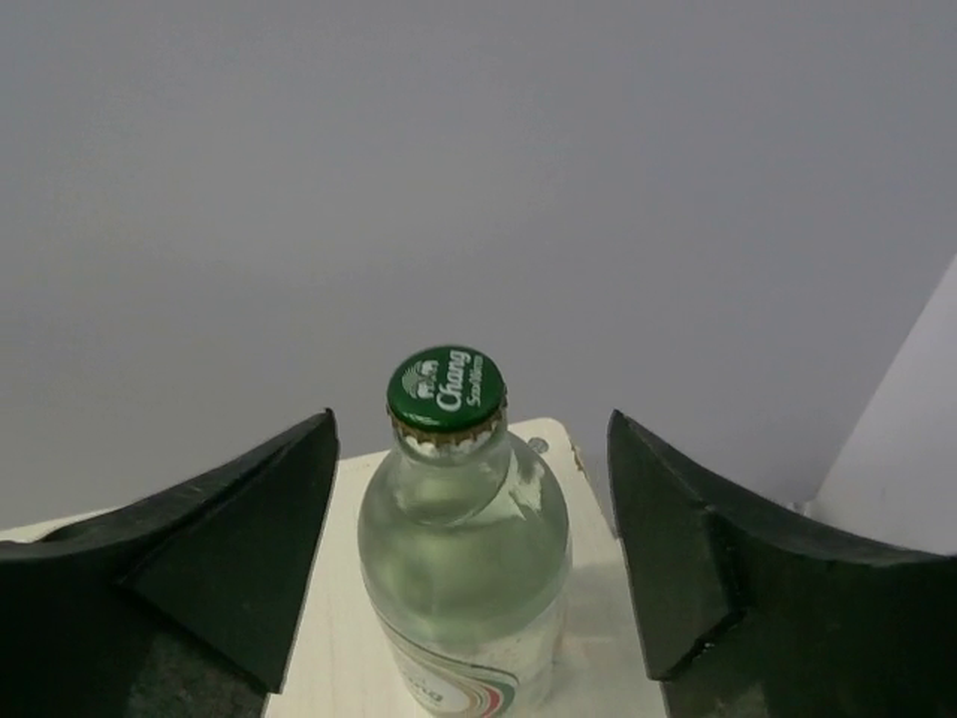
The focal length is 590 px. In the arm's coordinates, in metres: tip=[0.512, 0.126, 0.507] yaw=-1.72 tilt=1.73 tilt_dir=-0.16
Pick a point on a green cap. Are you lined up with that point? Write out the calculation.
Green cap: at (446, 389)
Where the gripper would land if it went straight down: (470, 428)
Gap right in the image ≈ -0.003 m
Gap up in the image ≈ -0.007 m, ignoring height (the point only appears above the landing spot because of the viewpoint)
Image right, in the arm's axes = (cos(yaw), sin(yaw)) = (cos(-1.72), sin(-1.72)) = (-0.149, -0.989)
Image up, in the arm's axes = (-sin(yaw), cos(yaw)) = (0.989, -0.149)
Move = gap right × image right + gap up × image up = -0.003 × (-0.149, -0.989) + (-0.007) × (0.989, -0.149) = (-0.006, 0.004) m
New position = tip + move = (0.512, 0.126) + (-0.006, 0.004) = (0.506, 0.130) m
Distance to move = √((-0.006)² + 0.004²) = 0.007 m
Lined up (within 0.02 m)? 0.007 < 0.02, so yes
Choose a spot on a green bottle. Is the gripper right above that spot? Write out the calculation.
Green bottle: at (464, 515)
Where the gripper would land if it went straight down: (470, 428)
Gap right in the image ≈ -0.003 m
Gap up in the image ≈ -0.017 m
Image right, in the arm's axes = (cos(yaw), sin(yaw)) = (cos(-1.72), sin(-1.72)) = (-0.149, -0.989)
Image up, in the arm's axes = (-sin(yaw), cos(yaw)) = (0.989, -0.149)
Move = gap right × image right + gap up × image up = -0.003 × (-0.149, -0.989) + (-0.017) × (0.989, -0.149) = (-0.016, 0.005) m
New position = tip + move = (0.512, 0.126) + (-0.016, 0.005) = (0.496, 0.131) m
Distance to move = √((-0.016)² + 0.005²) = 0.017 m
Lined up (within 0.02 m)? 0.017 < 0.02, so yes
